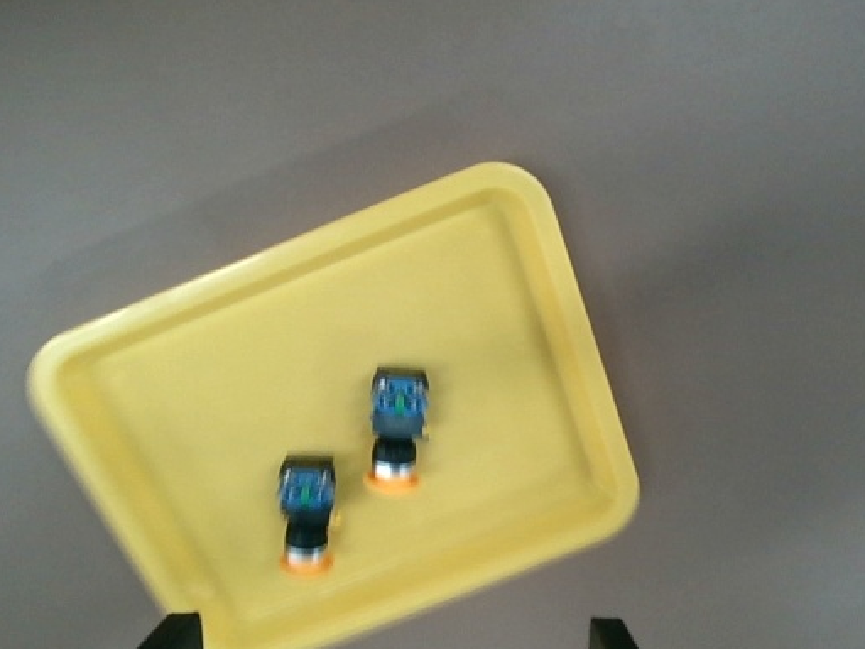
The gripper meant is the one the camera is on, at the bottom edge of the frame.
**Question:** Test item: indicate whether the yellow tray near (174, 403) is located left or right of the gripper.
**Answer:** left

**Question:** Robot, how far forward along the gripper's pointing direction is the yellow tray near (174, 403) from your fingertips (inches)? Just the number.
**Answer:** 10.7

